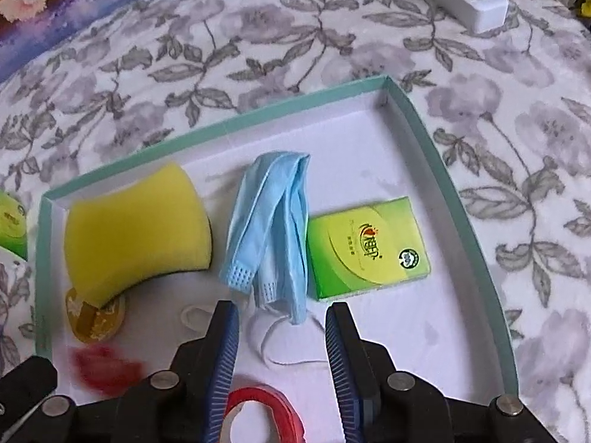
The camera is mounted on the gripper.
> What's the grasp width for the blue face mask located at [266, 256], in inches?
My estimate is 1.6 inches.
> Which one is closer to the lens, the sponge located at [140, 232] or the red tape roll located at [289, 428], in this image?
Should be the red tape roll.
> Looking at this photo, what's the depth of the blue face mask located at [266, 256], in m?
I'd estimate 0.186 meters.
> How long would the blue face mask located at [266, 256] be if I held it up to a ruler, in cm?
Best guess, 8.5 centimeters.
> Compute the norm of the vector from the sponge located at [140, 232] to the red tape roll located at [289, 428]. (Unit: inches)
roughly 5.6 inches
